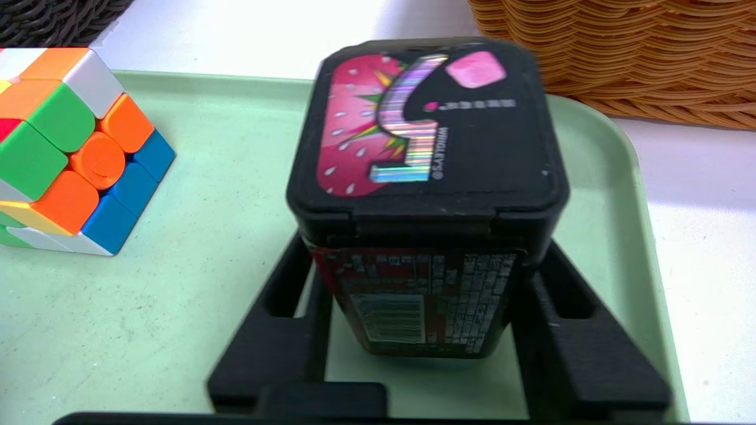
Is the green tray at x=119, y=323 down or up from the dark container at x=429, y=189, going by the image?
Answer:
Down
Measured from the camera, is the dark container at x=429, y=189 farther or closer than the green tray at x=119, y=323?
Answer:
Closer
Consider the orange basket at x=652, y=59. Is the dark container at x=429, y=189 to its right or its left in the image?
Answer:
Left
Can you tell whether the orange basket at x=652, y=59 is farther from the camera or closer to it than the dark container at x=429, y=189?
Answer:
Farther
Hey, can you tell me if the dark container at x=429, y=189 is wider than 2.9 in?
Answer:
No
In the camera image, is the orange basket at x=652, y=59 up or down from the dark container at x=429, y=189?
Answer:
Up
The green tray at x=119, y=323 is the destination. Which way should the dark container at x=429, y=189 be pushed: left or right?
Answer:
Left
